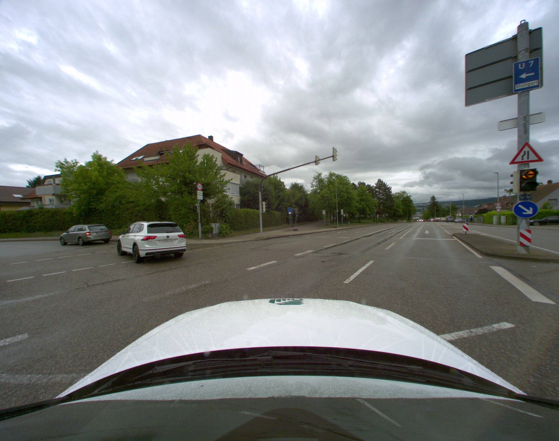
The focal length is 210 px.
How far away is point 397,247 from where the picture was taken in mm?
10198

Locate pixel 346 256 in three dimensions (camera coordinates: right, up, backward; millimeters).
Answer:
(2563, -1466, -8436)

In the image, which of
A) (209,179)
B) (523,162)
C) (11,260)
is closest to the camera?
(523,162)

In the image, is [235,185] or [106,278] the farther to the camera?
[235,185]

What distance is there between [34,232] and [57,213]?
17.0 feet

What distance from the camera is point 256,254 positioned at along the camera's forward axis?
957cm

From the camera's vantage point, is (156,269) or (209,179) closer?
(156,269)

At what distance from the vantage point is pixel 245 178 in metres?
35.7

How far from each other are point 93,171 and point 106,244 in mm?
12767

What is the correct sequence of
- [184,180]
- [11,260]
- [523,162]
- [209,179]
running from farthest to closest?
1. [184,180]
2. [209,179]
3. [11,260]
4. [523,162]

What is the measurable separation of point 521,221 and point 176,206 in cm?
4723

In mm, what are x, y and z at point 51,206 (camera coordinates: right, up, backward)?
(-34315, 1822, -30901)

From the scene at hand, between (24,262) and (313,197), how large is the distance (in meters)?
35.6

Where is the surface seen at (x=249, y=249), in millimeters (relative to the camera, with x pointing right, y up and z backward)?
(-1793, -1603, -11068)

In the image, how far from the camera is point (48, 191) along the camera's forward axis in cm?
3100

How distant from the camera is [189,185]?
20876mm

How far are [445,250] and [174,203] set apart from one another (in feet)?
59.7

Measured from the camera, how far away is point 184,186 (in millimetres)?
17952

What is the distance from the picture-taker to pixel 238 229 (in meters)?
21.7

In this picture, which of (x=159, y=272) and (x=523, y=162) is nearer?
(x=159, y=272)

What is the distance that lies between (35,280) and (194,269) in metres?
4.19

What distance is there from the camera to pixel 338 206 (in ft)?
139

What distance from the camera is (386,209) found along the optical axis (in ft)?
229
